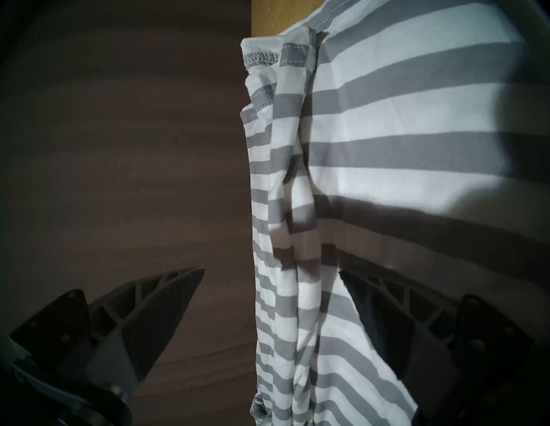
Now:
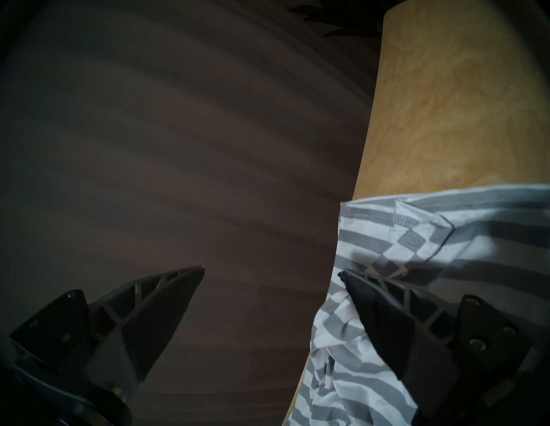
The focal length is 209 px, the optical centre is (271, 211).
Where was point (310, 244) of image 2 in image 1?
hidden
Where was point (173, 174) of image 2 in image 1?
[140, 155]
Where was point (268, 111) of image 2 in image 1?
[210, 63]
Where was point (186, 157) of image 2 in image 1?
[146, 136]
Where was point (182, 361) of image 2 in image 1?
[212, 319]
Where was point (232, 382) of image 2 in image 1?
hidden
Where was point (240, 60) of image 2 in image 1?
[166, 27]
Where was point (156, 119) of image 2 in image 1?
[107, 113]
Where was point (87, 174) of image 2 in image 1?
[69, 185]
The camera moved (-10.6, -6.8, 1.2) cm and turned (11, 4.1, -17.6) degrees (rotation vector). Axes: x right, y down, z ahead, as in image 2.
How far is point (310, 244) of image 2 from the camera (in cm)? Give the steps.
In image 1: hidden, so can't triangulate
Depth ≈ 89.4 cm
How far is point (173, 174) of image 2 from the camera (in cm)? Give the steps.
In image 1: (140, 155)
Lens distortion: too large to triangulate
Depth ≈ 60.7 cm
